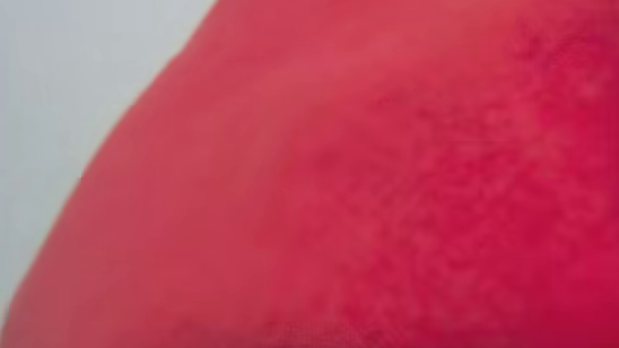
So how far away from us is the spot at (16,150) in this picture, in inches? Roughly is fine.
28 inches.
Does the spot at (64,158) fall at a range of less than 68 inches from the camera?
Yes.
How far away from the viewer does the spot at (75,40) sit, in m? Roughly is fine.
0.66 meters.
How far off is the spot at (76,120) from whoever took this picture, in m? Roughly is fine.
0.69 meters.
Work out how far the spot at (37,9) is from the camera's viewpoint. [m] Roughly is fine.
0.65 meters.
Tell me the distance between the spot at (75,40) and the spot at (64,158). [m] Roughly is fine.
0.14 meters.
